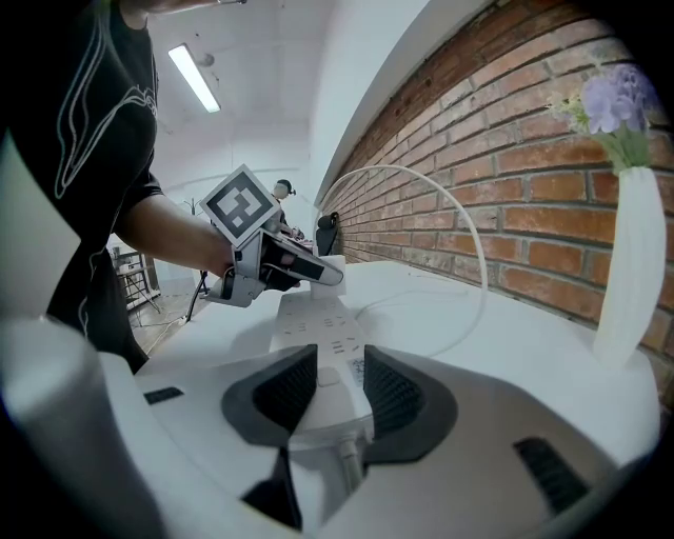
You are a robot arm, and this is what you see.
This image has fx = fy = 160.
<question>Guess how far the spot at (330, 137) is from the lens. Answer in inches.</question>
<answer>39.2 inches</answer>
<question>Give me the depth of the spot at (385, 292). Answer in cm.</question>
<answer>33.4 centimetres</answer>
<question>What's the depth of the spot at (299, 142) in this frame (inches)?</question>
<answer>95.3 inches</answer>
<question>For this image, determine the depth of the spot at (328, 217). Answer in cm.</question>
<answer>157.5 centimetres</answer>
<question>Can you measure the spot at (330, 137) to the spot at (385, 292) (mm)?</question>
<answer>1249 millimetres</answer>
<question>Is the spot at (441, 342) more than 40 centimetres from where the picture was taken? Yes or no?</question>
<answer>no</answer>
